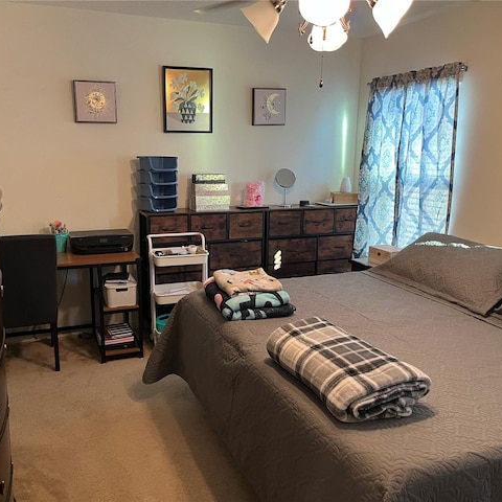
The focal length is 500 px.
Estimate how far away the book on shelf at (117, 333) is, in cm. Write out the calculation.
Edge pixels: (96, 335), (134, 335)
Actual size ≈ 27.4 cm
Size in pixels = 134 - 96 = 38 px
Distance from the camera = focal length * actual size / size in pixels = 500 * 27.4 / 38 = 360.5 cm
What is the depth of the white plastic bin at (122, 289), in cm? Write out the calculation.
Edge pixels: (103, 291), (137, 291)
Actual size ≈ 23.3 cm
Size in pixels = 137 - 103 = 34 px
Distance from the camera = focal length * actual size / size in pixels = 500 * 23.3 / 34 = 342.6 cm
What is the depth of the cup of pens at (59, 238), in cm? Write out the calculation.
Edge pixels: (55, 220), (65, 251)
Actual size ≈ 24.0 cm
Size in pixels = sqrt((65 - 55)^2 + (251 - 220)^2) = 33 px
Distance from the camera = focal length * actual size / size in pixels = 500 * 24.0 / 33 = 363.6 cm
